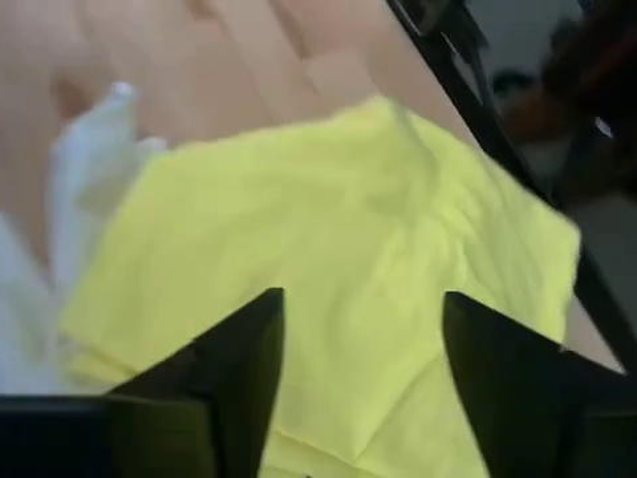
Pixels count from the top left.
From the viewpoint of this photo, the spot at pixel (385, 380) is 21 centimeters away.
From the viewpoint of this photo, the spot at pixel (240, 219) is 22 centimeters away.
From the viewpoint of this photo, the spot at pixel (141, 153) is 26 centimeters away.
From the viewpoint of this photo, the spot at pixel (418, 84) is 33 centimeters away.
